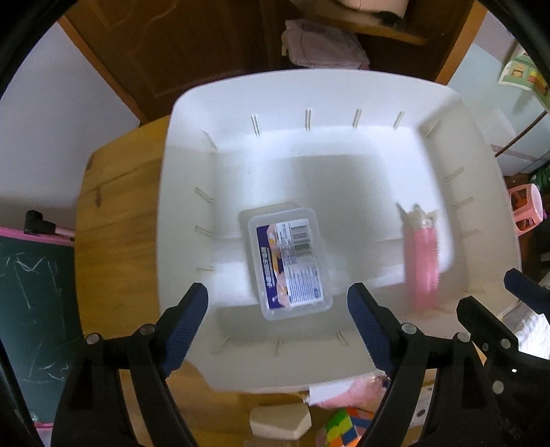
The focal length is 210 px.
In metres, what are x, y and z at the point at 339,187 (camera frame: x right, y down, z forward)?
(0.068, -0.045, 0.213)

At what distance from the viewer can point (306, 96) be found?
179 mm

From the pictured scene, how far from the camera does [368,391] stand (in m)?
0.153

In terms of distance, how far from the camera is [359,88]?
0.543 ft

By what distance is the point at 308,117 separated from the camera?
20.9 cm

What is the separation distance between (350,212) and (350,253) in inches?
1.67

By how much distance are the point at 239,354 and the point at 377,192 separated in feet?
0.691

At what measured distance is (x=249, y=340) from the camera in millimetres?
186

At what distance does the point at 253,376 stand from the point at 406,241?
0.193m

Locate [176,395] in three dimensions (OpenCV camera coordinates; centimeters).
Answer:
(-12.2, 20.3, 17.9)

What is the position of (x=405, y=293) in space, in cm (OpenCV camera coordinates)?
(13.4, 6.6, 18.2)

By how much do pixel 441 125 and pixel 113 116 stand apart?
4.320 ft

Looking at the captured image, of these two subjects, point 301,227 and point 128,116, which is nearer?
point 301,227

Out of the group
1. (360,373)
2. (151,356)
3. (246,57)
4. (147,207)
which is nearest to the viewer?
(151,356)

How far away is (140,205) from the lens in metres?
0.232

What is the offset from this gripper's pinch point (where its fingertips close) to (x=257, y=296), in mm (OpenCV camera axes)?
(-17, 29, 66)

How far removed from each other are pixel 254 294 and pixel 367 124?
0.234 meters

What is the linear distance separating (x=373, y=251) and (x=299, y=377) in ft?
0.462

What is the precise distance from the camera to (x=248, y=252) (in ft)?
0.678

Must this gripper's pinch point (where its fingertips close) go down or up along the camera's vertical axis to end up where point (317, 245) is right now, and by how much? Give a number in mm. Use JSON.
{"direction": "up", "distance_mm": 22}

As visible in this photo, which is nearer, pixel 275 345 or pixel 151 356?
pixel 151 356

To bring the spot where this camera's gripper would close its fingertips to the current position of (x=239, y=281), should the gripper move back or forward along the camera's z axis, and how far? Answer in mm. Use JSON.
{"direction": "forward", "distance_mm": 70}

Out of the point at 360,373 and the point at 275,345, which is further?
the point at 275,345

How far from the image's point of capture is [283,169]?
222 millimetres

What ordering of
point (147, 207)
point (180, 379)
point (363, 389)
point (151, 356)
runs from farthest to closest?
point (147, 207) → point (180, 379) → point (363, 389) → point (151, 356)

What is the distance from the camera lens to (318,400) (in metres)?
0.145

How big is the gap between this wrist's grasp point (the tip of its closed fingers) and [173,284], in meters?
0.071
